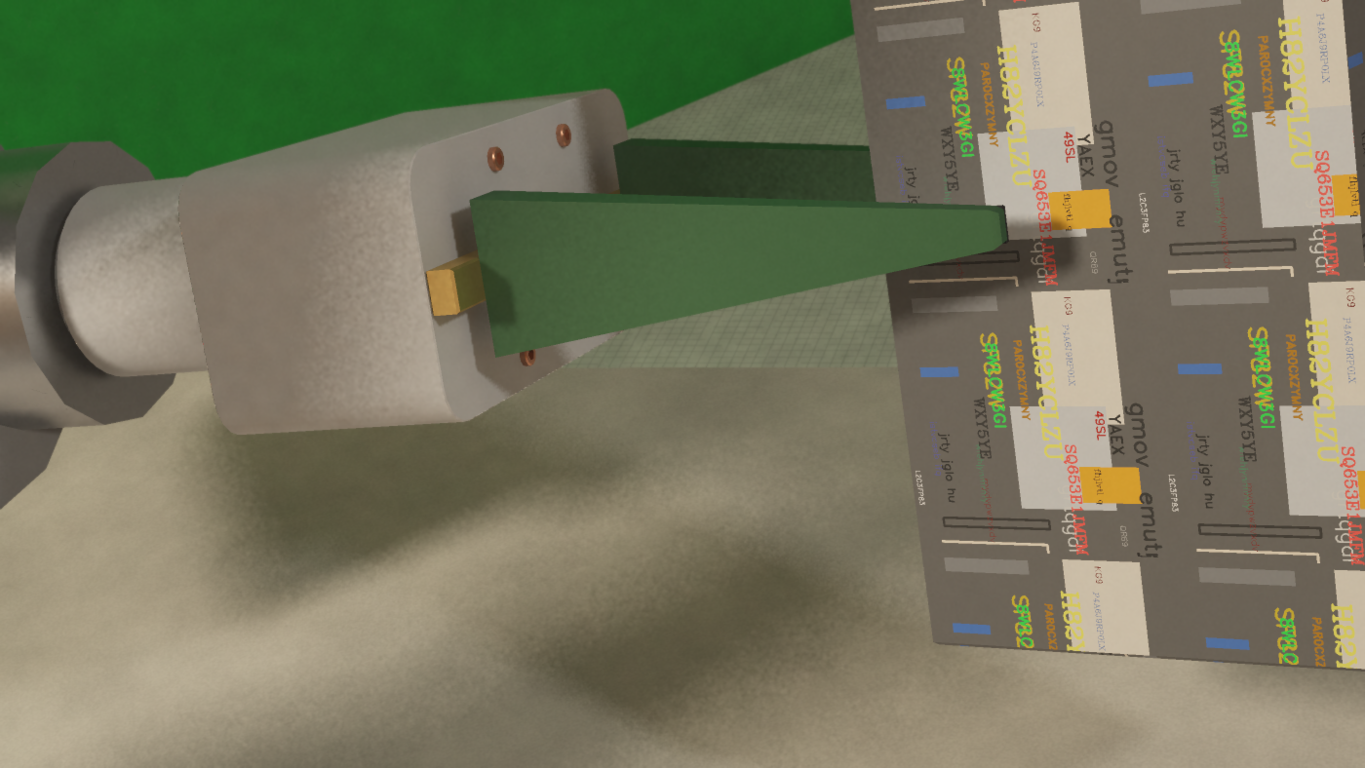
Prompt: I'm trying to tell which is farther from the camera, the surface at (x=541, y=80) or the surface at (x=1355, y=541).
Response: The surface at (x=541, y=80).

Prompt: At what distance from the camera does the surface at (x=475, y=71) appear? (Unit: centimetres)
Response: 270.7cm.

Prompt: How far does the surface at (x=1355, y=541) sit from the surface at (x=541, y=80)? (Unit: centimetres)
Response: 241.2cm.

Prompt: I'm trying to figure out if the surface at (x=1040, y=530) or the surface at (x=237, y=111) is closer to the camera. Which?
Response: The surface at (x=1040, y=530).

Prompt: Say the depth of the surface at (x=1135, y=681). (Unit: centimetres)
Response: 51.7cm.

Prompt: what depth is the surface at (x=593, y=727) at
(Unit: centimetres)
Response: 53.7cm.

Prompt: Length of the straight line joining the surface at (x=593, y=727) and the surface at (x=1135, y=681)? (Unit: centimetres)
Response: 12.8cm.

